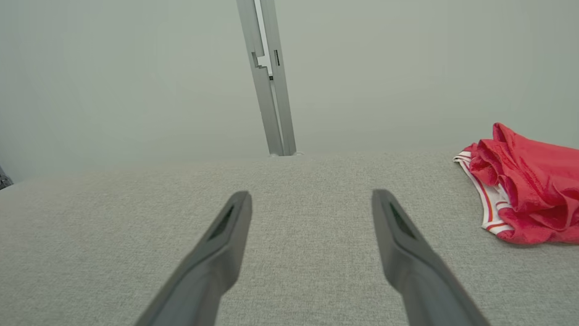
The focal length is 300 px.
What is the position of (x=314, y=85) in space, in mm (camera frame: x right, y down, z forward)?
(61, -186, 743)

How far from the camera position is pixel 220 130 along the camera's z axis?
84.5cm

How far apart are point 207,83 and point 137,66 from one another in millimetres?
188

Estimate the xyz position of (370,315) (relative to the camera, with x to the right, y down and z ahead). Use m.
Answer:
(0.061, 0.116, 0.223)

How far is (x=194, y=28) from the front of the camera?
732 millimetres

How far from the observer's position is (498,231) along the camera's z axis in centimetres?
26.9

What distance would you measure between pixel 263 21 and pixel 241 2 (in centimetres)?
6.2

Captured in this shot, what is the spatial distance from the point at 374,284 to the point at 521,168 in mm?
209

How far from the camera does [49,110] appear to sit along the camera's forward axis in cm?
91.0

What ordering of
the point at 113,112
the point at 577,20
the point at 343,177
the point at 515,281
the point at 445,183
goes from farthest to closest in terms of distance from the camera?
the point at 113,112 > the point at 577,20 > the point at 343,177 > the point at 445,183 > the point at 515,281

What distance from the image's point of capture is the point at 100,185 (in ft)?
1.675

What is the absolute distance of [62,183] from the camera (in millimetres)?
559

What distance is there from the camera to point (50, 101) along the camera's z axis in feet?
2.937

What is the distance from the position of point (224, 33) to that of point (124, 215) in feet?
1.635

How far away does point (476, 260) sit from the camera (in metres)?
0.253

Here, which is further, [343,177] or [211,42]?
[211,42]

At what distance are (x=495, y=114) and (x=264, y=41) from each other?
569 mm

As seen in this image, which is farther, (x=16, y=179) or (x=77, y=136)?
(x=16, y=179)

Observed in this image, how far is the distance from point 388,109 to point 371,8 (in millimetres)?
227

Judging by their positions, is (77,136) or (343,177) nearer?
(343,177)

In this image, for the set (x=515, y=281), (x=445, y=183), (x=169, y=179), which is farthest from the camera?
(x=169, y=179)

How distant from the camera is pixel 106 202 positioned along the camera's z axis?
0.445 m

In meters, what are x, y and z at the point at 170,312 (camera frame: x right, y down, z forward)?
(-0.025, 0.032, 0.064)
